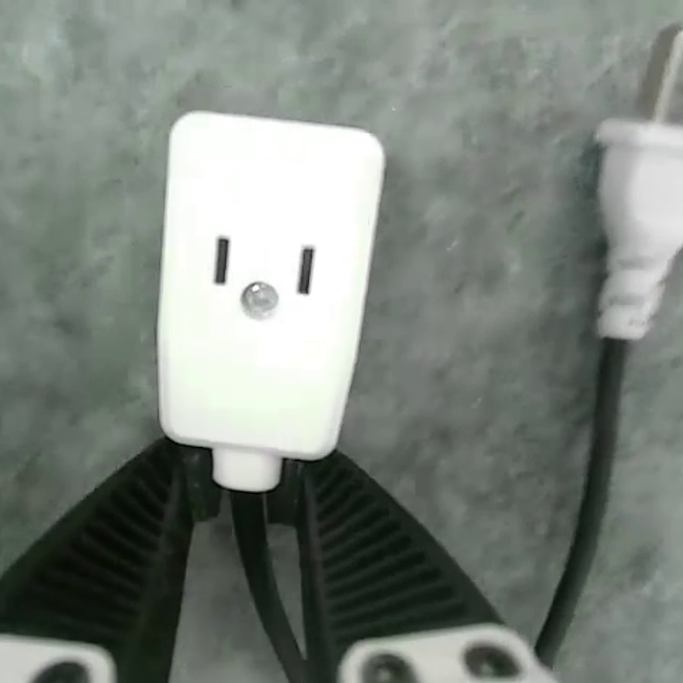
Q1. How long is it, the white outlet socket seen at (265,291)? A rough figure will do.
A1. 6 centimeters.

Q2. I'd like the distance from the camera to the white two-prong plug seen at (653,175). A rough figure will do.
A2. 11 centimeters.

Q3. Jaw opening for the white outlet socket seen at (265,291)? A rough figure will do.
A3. 3 centimeters.

